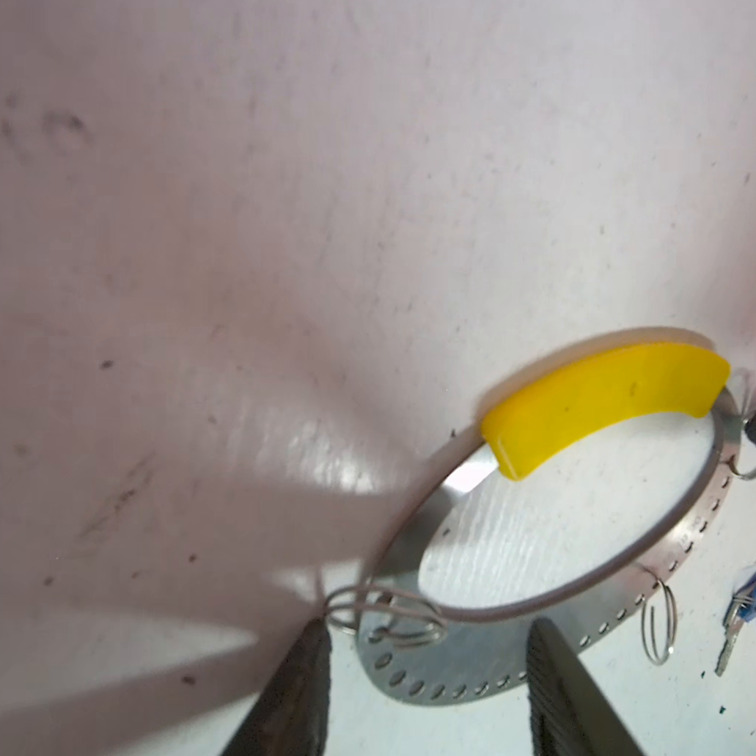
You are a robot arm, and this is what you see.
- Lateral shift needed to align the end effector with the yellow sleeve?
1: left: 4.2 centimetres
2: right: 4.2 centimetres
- 2
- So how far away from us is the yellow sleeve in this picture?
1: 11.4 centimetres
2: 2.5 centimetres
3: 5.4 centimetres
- 1
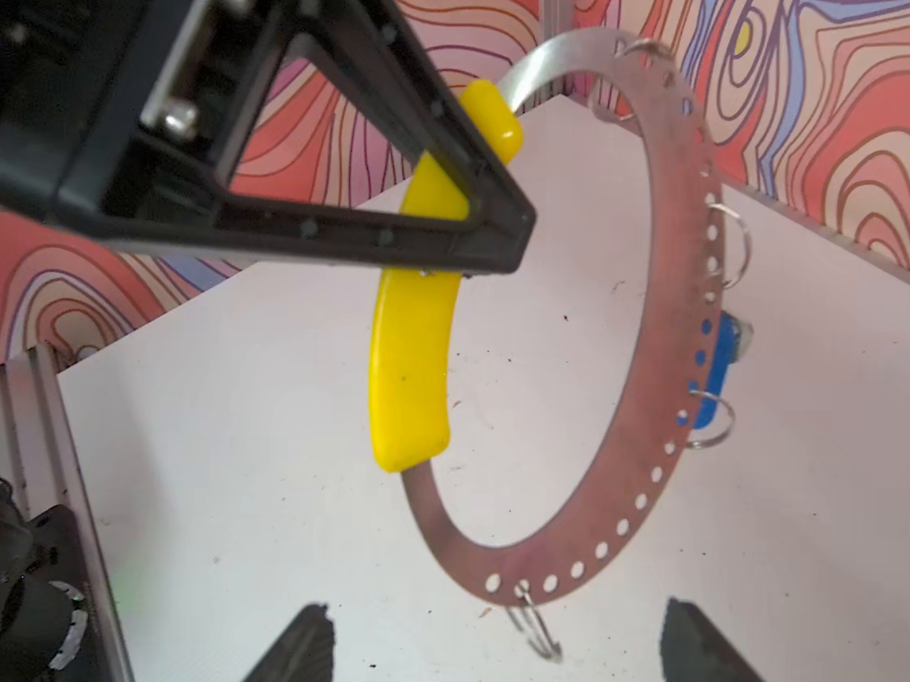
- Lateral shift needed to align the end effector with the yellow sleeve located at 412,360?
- Left: 1.5 centimetres
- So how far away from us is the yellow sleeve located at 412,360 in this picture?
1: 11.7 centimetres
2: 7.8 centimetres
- 1
